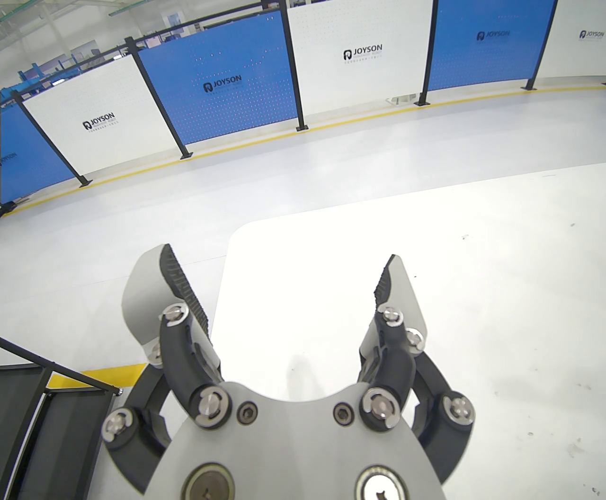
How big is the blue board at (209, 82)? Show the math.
Actual size ≈ 128.3 cm
Opposite edges: (158, 95), (288, 63)
Size in the image = √((288 − 158)² + (95 − 63)²) = 134 px
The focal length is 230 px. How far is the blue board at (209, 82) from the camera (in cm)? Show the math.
Depth = focal length × actual size ÷ size in the image = 230 × 128.3 ÷ 134 = 220.2 cm
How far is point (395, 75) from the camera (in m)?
2.228
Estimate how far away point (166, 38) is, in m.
1.836
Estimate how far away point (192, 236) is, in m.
1.607
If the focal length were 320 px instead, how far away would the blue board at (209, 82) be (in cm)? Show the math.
Depth = focal length × actual size ÷ size in the image = 320 × 128.3 ÷ 134 = 306.4 cm
